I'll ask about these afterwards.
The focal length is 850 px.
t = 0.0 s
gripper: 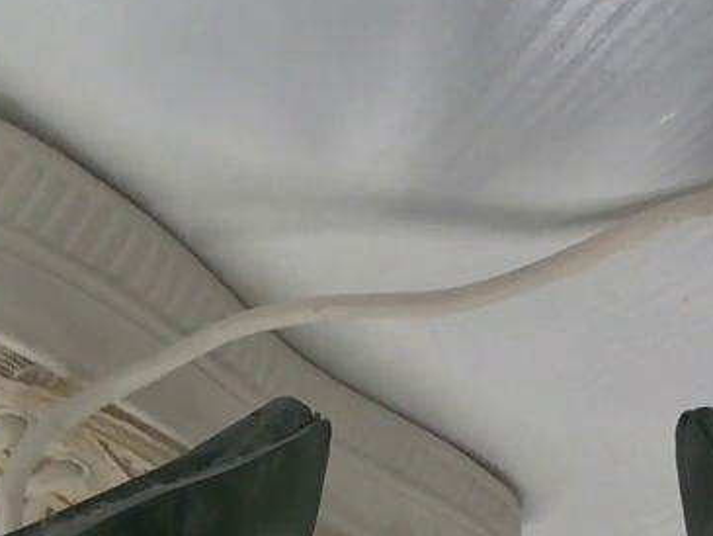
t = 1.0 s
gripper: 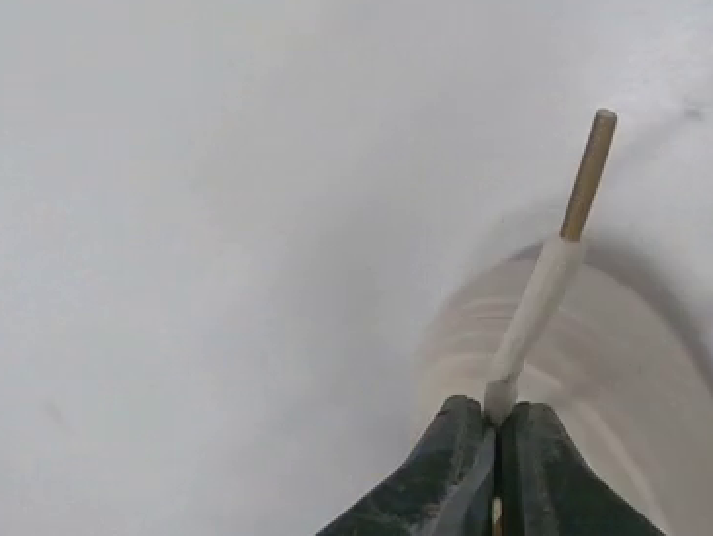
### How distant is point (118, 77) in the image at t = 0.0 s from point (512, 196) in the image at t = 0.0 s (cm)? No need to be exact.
about 8 cm

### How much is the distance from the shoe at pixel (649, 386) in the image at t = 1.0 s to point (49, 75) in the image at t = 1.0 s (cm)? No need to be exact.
about 28 cm

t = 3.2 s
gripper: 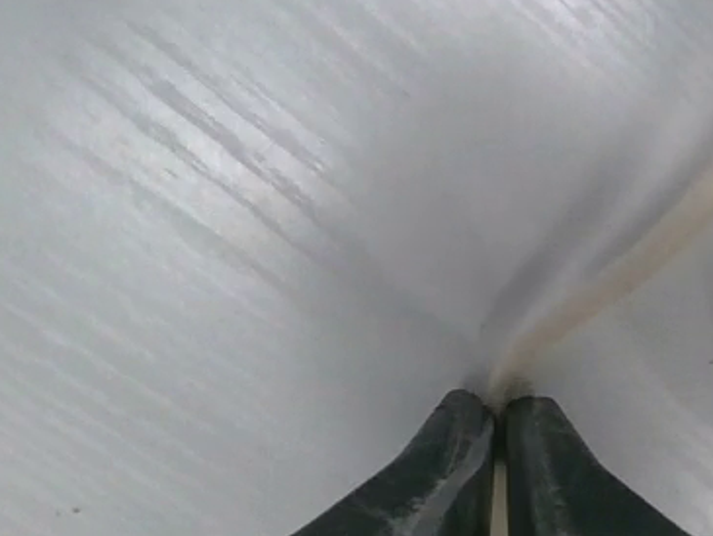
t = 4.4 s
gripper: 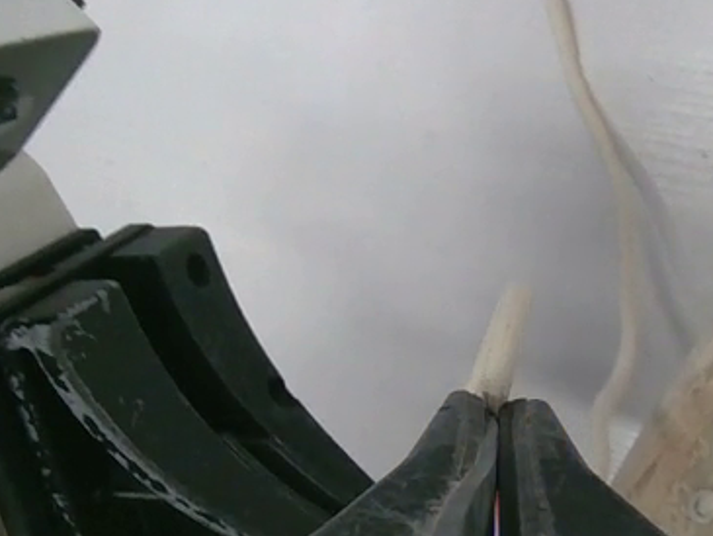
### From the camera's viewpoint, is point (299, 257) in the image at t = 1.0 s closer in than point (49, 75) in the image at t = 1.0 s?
yes

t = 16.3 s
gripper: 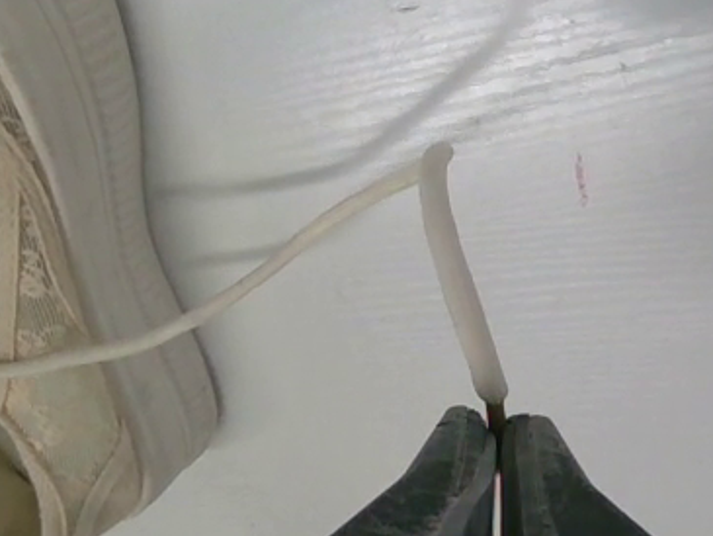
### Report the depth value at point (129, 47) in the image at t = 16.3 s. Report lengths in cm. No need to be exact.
about 26 cm

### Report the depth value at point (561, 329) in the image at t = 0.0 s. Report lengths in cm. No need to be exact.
about 20 cm

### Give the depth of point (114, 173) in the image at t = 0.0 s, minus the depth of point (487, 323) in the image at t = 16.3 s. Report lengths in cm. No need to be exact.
-8 cm

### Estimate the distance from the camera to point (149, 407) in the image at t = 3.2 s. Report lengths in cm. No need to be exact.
about 15 cm

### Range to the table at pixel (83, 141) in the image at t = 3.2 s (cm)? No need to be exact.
about 14 cm

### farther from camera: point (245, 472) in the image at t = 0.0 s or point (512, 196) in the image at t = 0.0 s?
point (512, 196) in the image at t = 0.0 s

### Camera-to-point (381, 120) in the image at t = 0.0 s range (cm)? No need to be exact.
about 17 cm

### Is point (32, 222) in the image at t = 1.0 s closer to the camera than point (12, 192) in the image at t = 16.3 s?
no

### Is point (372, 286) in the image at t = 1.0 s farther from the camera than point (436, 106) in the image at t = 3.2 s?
yes

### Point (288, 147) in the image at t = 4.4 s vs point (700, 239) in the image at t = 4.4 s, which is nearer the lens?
point (700, 239) in the image at t = 4.4 s

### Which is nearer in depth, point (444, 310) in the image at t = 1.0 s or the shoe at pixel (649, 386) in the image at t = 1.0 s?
the shoe at pixel (649, 386) in the image at t = 1.0 s

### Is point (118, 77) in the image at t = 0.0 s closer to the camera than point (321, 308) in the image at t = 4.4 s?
yes

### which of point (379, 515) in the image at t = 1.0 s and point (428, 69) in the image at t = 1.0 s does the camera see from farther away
point (428, 69) in the image at t = 1.0 s

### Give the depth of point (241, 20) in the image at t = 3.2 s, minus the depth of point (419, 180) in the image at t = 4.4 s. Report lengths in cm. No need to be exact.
-21 cm

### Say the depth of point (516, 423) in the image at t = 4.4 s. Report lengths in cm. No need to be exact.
about 13 cm

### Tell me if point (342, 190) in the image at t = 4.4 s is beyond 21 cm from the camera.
yes

